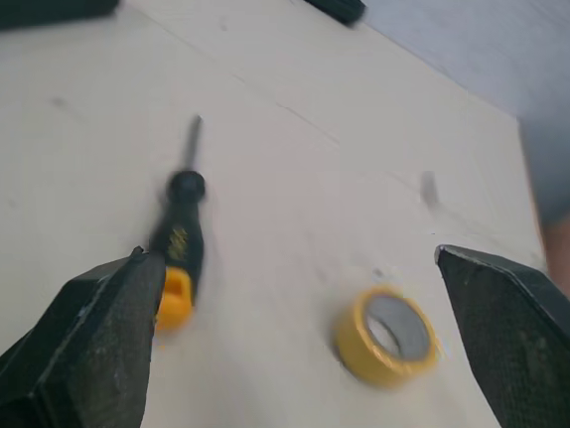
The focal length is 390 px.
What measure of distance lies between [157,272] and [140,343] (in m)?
0.020

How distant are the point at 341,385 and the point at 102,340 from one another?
0.134 metres

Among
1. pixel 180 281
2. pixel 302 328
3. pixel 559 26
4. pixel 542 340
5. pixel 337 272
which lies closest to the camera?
pixel 542 340

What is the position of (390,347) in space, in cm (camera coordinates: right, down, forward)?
(5.0, 6.3, 18.6)

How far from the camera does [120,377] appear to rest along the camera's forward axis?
68 mm

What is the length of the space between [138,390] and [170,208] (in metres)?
0.110

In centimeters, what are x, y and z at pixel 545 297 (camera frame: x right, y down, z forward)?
(4.4, 1.4, 6.6)

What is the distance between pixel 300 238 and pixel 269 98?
0.150 meters

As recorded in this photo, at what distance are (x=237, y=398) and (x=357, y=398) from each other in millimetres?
57

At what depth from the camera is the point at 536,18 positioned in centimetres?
55.2

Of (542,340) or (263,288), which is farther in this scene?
(263,288)

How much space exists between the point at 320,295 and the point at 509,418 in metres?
0.135

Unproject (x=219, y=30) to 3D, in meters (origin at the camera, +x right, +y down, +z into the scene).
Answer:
(-0.065, -0.181, 0.384)

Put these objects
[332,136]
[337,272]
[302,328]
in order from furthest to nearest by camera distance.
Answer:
[332,136], [337,272], [302,328]

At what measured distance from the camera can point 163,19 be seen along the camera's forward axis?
0.350m

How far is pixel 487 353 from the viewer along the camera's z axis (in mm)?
79

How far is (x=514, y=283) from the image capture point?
0.070 m

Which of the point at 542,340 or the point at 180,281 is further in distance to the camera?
the point at 180,281

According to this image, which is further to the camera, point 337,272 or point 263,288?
point 337,272

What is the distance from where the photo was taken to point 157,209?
0.643 feet

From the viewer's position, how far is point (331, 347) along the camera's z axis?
0.603ft

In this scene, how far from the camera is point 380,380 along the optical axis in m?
0.173

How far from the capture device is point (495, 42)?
0.582 meters
